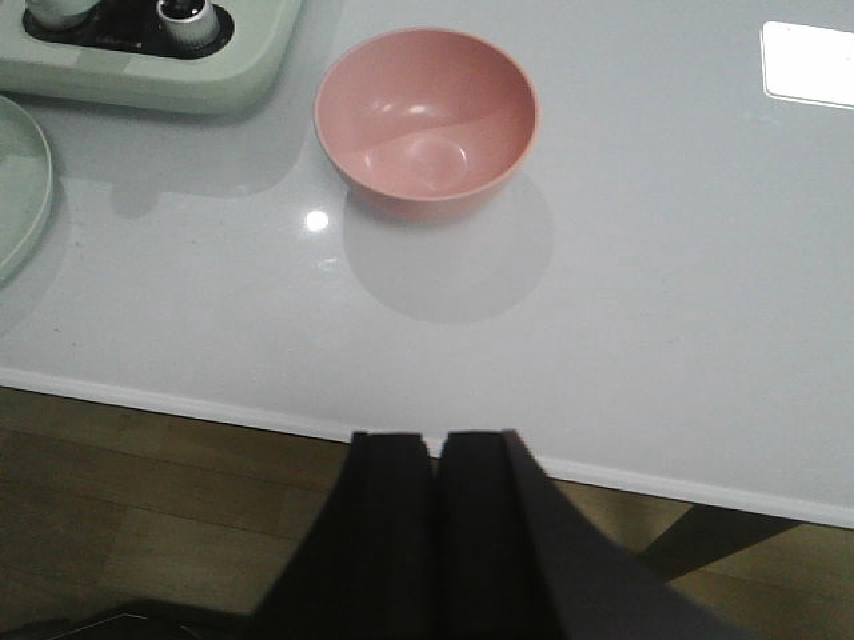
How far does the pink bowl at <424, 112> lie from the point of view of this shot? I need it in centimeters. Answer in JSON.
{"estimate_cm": 44.6}

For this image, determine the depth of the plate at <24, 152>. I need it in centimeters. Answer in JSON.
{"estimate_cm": 43.7}

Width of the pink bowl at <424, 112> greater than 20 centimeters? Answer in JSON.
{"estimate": false}

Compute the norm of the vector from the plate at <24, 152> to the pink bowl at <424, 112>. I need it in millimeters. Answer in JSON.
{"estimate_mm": 266}

